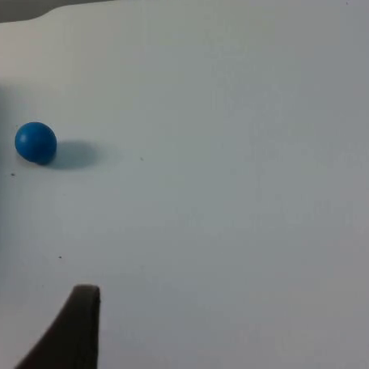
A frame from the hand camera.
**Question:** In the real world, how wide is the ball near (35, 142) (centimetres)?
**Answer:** 4.2

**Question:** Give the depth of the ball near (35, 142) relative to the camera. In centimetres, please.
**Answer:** 49.1

